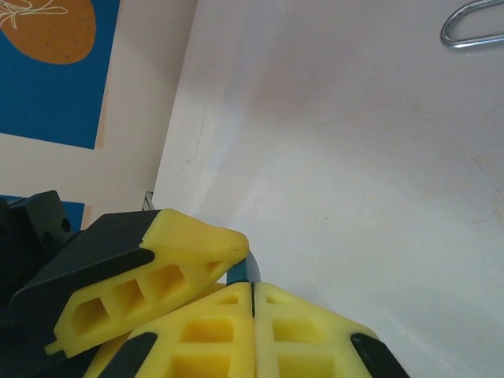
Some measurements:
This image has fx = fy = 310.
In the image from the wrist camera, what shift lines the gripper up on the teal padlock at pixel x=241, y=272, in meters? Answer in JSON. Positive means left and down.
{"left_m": 0.005, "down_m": -0.001}
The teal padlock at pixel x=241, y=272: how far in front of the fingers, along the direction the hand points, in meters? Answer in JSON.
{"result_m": 0.012}
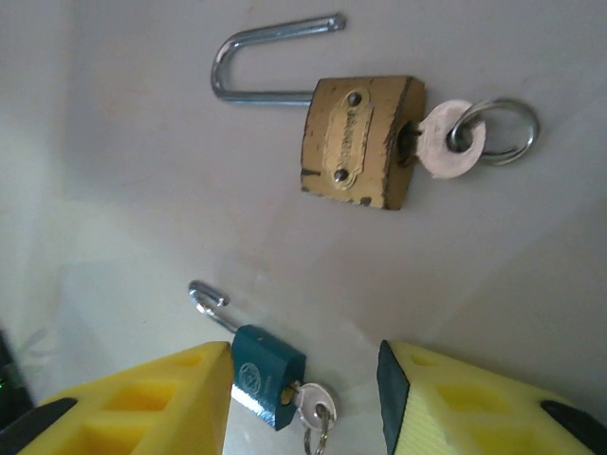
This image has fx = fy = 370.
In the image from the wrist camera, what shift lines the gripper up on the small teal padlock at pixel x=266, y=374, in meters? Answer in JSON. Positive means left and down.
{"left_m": 0.012, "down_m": 0.019}
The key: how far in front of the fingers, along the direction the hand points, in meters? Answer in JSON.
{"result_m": 0.009}
